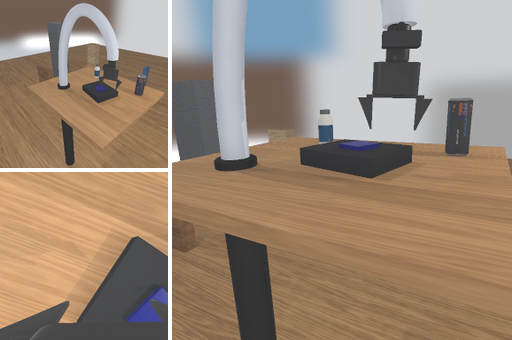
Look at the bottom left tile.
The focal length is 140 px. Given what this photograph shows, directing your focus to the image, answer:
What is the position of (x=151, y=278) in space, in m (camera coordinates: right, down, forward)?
(0.088, 0.029, 0.168)

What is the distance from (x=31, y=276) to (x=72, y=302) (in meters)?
0.075

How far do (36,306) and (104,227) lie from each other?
16.2 cm

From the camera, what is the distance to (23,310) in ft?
0.767

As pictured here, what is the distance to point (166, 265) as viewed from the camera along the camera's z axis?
0.164m

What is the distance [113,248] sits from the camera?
209 millimetres

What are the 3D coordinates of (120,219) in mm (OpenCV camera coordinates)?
(56, -56, 205)

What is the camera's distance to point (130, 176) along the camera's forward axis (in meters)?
0.199

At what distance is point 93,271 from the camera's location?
21.5 centimetres

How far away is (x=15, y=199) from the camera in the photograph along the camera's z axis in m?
0.224

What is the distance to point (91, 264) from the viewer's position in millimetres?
215

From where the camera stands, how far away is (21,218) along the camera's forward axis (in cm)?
22.4

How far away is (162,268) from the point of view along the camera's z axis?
6.49 inches

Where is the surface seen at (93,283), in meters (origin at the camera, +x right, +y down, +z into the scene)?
(0.017, 0.044, 0.216)
